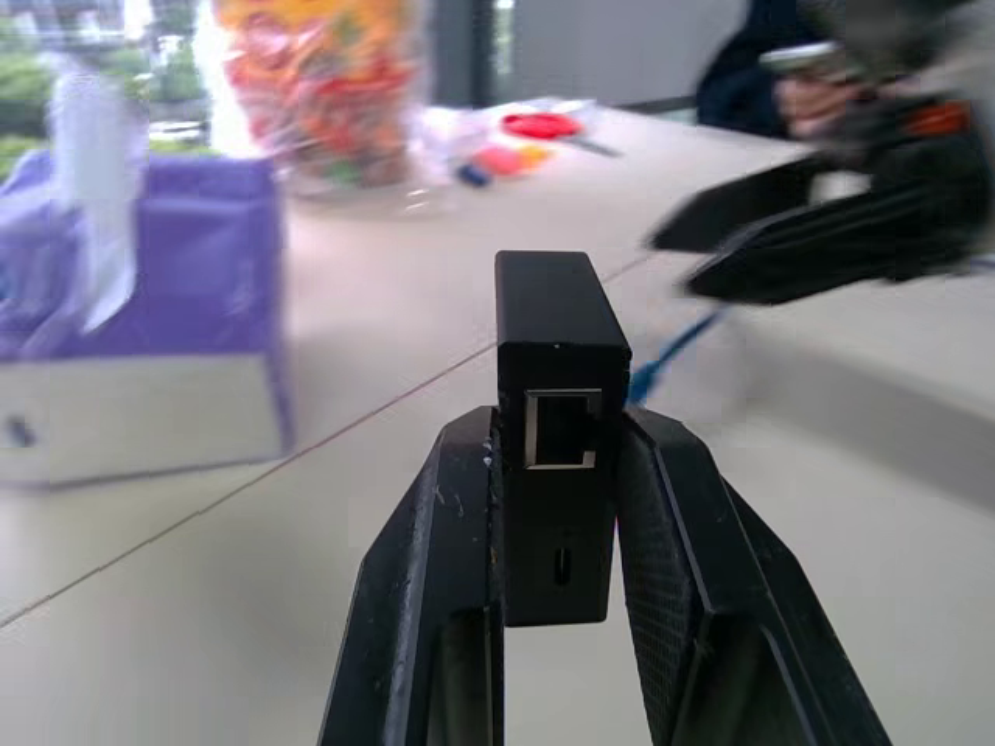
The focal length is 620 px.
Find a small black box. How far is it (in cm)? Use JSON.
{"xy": [565, 356], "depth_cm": 8.6}
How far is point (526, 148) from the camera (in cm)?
55.1
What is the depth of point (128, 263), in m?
0.16
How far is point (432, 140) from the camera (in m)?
0.45
